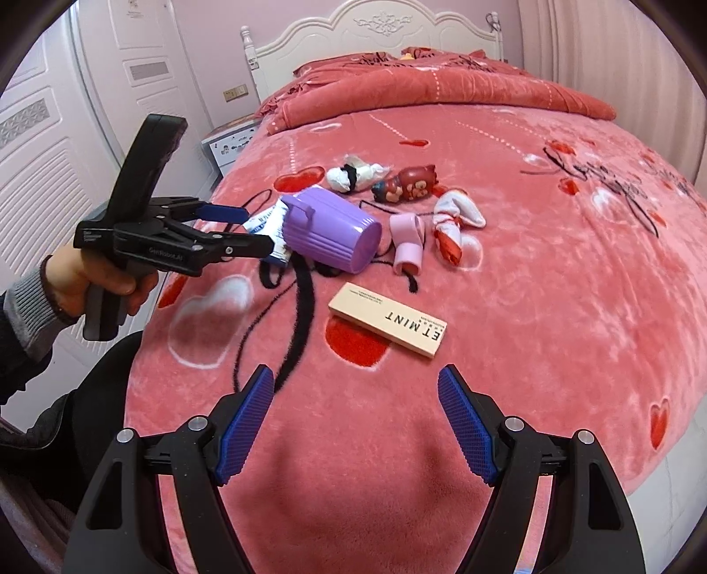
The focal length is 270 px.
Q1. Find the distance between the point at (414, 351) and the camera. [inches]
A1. 7.3

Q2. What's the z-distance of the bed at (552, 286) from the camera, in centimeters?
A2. 19.4

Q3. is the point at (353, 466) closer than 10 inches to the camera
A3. yes

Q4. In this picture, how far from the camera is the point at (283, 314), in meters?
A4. 0.228

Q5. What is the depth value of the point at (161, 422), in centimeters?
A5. 17.0

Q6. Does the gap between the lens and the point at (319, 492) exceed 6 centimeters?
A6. yes

